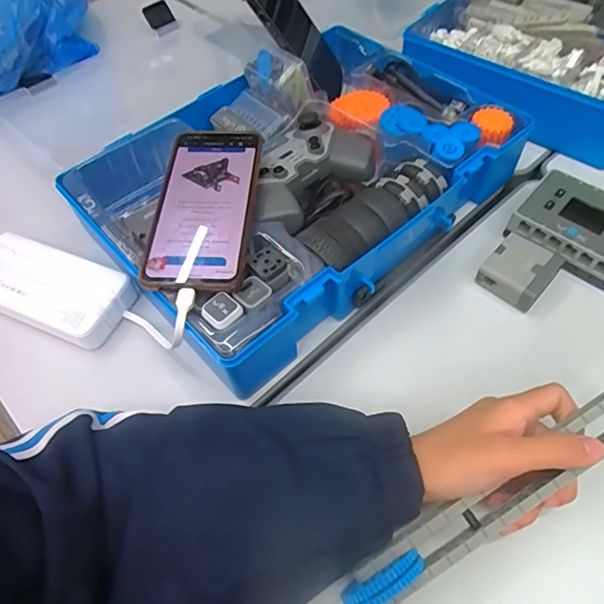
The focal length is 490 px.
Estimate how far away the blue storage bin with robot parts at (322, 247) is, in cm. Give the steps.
Edges: (210, 367), (524, 114)
Actual span parallel to the image plane ≈ 37.7 cm
Apparent span = sqrt((524 - 210)^2 + (367 - 114)^2) = 403 px
Distance from the camera = focal length * actual span / apparent span = 490 * 37.7 / 403 = 45.8 cm
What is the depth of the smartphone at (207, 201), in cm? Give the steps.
Edges: (215, 131), (190, 287)
Actual span parallel to the image plane ≈ 12.5 cm
Apparent span = sqrt((215 - 190)^2 + (287 - 131)^2) = 158 px
Distance from the camera = focal length * actual span / apparent span = 490 * 12.5 / 158 = 38.8 cm
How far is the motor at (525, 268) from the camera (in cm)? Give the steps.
Edges: (536, 243), (500, 299)
Actual span parallel to the image plane ≈ 5.7 cm
Apparent span = sqrt((536 - 500)^2 + (299 - 243)^2) = 67 px
Distance from the camera = focal length * actual span / apparent span = 490 * 5.7 / 67 = 41.7 cm
